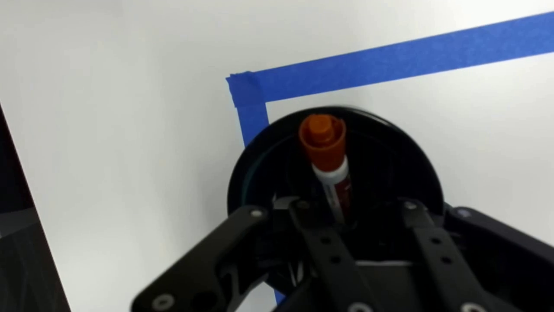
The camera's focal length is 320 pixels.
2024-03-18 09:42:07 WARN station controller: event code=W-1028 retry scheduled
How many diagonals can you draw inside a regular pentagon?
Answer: A regular pentagon has five diagonals.
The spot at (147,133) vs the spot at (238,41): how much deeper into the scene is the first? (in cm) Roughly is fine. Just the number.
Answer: 4
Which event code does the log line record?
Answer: W-1028
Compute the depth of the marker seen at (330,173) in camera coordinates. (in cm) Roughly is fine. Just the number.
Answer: 13
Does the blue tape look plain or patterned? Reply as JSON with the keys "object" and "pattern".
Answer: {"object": "blue tape", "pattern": "plain"}
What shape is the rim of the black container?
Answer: Round
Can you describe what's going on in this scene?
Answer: A gripper with dark fingers is positioned over a round black container on a white surface. A marker with an orange-red cap stands inside the container, and strips of blue tape meet at a corner on the surface behind it.
